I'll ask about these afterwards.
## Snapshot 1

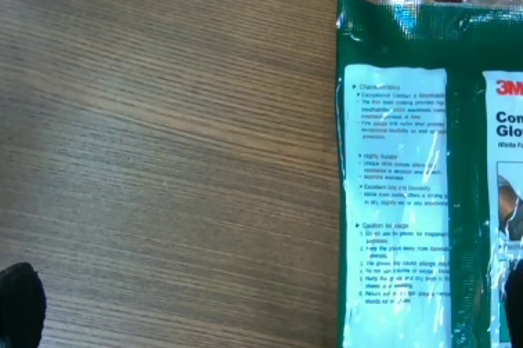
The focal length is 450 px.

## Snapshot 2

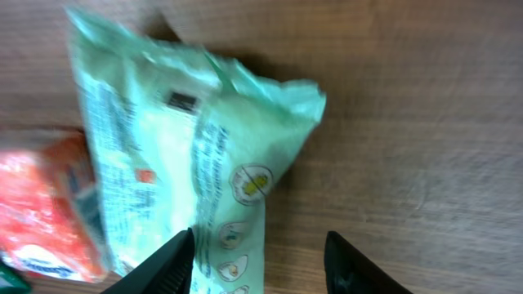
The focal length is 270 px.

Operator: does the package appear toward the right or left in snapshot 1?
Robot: right
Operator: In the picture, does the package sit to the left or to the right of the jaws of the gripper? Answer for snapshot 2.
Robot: left
